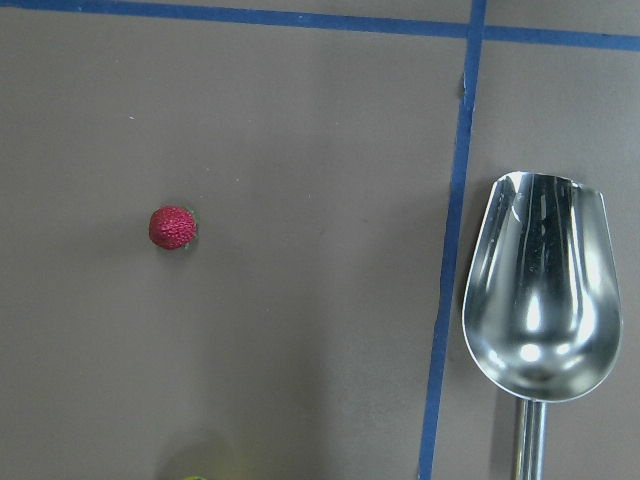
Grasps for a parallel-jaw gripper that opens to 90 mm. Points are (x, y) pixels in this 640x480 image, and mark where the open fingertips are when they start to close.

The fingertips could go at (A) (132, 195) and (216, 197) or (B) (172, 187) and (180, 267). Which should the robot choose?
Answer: B

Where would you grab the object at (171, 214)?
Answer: [[173, 192], [179, 262]]

